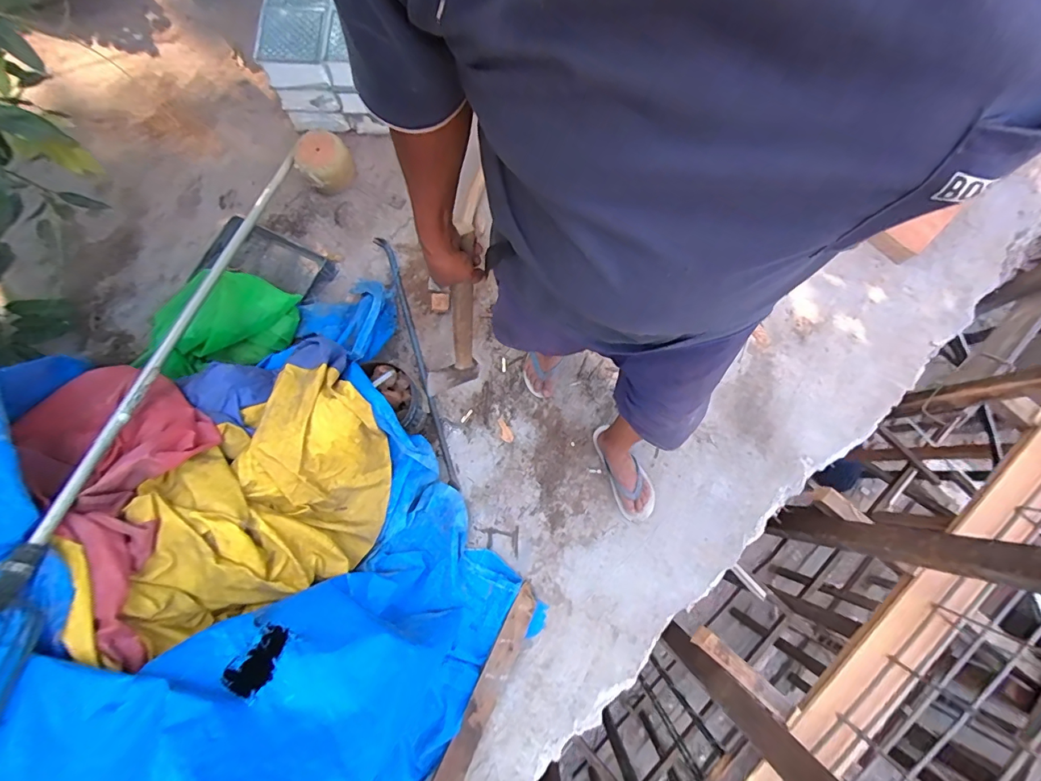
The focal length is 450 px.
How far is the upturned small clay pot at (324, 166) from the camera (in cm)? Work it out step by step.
Edge pixels: (324, 130), (324, 193)
True size ≈ 19.7 cm
Size in pixels = 193 - 130 = 63 px
Depth = focal length · true size / size in pixels = 450 · 19.7 / 63 = 140.7 cm
